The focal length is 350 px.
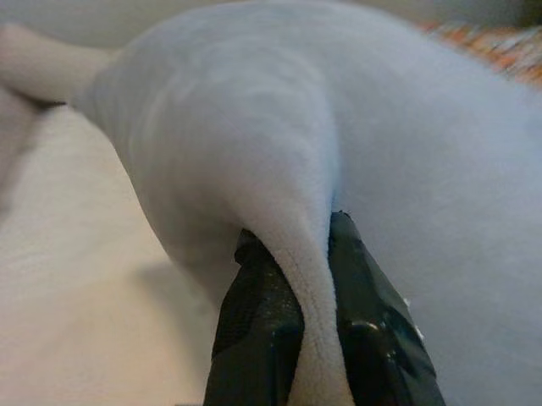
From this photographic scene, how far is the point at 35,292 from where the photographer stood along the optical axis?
39.6cm

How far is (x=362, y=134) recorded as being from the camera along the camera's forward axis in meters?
0.117

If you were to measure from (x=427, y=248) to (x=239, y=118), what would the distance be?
0.064 metres

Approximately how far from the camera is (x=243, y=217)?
0.075 m

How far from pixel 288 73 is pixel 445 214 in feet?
0.225

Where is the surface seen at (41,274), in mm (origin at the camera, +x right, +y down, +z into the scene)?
(-278, 85, 419)

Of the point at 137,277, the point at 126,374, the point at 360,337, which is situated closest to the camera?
the point at 360,337

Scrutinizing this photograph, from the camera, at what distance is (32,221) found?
516 millimetres

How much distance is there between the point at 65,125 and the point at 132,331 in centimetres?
70.2

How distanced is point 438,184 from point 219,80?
3.05 inches

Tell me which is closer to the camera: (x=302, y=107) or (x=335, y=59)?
(x=302, y=107)

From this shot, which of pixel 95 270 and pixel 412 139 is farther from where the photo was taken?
pixel 95 270

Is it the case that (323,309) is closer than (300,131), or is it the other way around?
(323,309)

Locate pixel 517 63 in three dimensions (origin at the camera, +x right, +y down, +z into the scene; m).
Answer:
(0.629, -0.364, 0.886)

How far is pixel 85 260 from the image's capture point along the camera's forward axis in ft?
1.423

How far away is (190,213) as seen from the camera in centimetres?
11.2

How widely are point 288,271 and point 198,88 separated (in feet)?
0.244

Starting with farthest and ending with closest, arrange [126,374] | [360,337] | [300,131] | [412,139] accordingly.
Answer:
[126,374] > [412,139] > [300,131] > [360,337]

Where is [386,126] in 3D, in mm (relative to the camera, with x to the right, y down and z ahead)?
(40, -27, 121)

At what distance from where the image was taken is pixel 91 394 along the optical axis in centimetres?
29.5

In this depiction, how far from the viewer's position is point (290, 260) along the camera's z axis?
0.063m

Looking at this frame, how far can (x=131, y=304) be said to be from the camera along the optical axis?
0.371 meters

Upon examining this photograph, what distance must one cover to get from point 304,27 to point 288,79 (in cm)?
4.9
